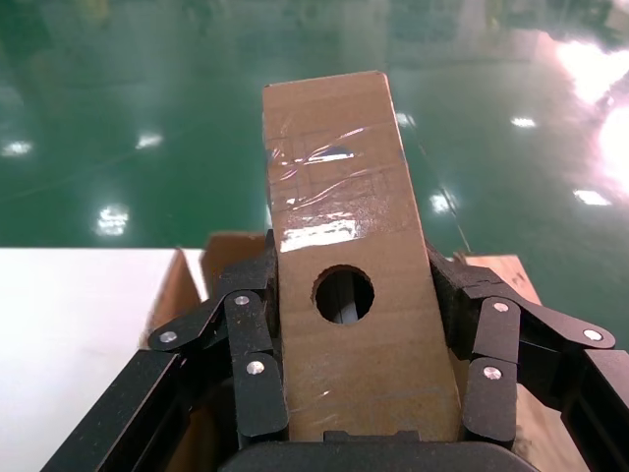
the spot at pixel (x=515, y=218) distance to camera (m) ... 1.739
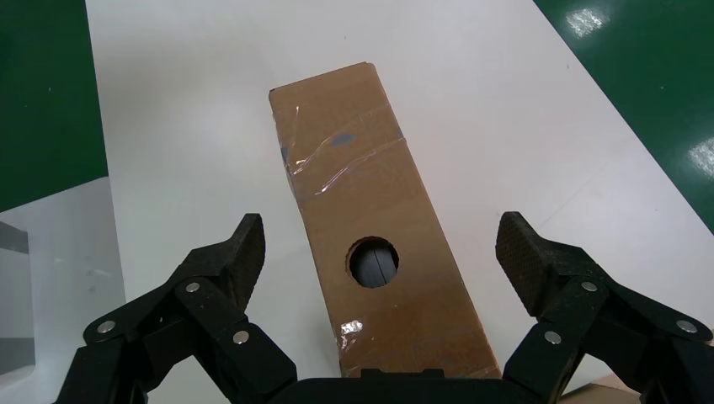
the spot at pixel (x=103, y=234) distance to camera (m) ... 0.820
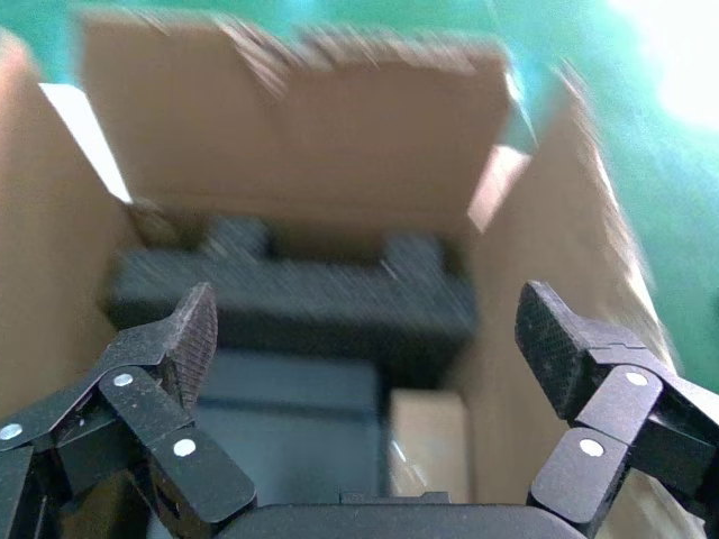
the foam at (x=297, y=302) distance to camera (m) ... 0.337
